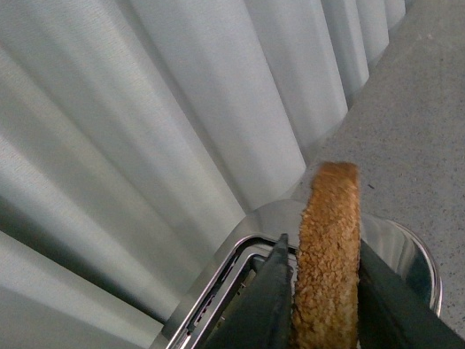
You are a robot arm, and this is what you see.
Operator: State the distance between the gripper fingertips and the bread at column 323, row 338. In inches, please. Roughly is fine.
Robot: 1
